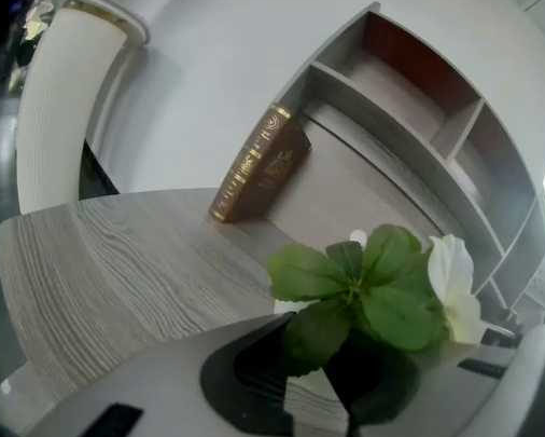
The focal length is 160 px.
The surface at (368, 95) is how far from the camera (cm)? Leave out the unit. 21.2
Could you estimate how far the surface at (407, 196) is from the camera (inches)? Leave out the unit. 12.6
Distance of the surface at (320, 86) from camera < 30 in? Yes.
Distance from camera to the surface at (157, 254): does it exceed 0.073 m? Yes.
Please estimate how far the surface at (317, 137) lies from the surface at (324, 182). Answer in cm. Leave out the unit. 11.3
